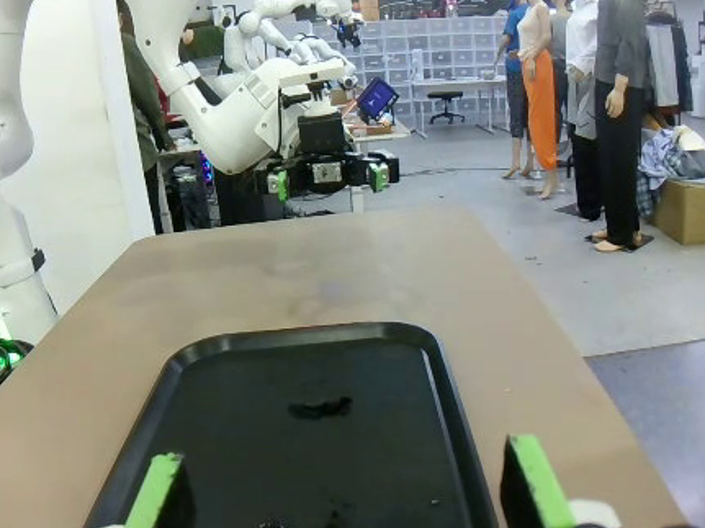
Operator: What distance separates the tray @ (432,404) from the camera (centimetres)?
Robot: about 47.5cm
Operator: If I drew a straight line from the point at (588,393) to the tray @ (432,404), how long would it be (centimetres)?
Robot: about 13.5cm
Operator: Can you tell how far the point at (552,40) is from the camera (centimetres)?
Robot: about 401.9cm
